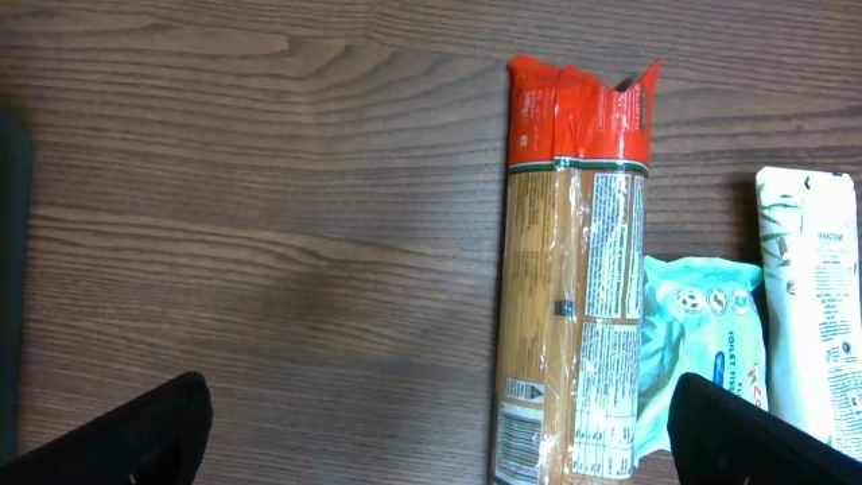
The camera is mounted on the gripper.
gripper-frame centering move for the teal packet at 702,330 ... right: 15.0 cm, down: 7.8 cm
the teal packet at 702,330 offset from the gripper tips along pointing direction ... 12.6 cm
